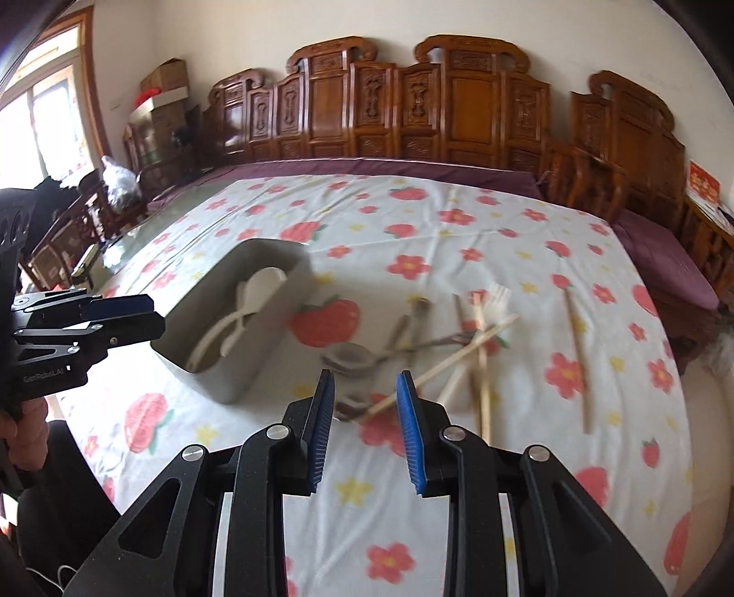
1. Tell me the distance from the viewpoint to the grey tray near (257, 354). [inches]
10.5 inches
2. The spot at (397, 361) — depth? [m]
0.270 meters
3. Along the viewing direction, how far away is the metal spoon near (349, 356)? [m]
0.275 meters
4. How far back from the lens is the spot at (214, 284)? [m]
0.329 meters
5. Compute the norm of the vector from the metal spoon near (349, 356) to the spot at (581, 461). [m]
0.249 meters
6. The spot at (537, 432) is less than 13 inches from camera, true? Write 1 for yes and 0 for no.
1
